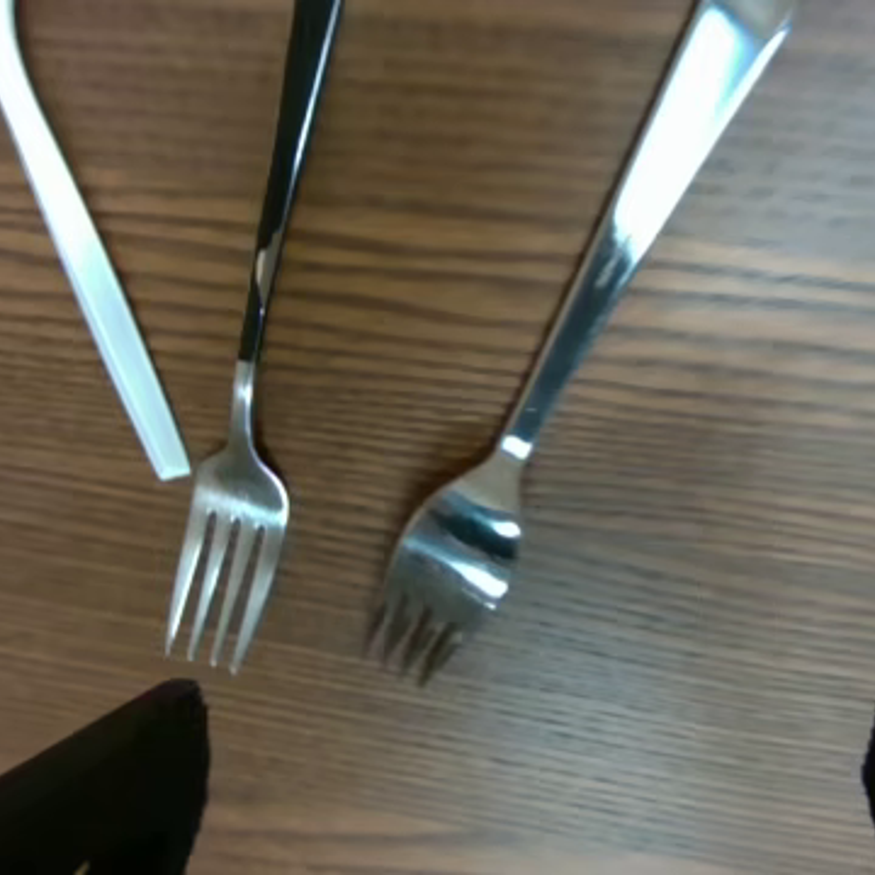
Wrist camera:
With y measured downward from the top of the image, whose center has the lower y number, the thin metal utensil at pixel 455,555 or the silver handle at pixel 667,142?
The silver handle

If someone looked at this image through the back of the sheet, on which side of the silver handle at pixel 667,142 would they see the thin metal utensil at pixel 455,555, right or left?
Right

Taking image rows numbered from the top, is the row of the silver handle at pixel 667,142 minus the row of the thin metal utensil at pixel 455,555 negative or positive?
Negative

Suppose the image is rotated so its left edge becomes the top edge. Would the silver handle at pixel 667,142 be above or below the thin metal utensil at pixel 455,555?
Below

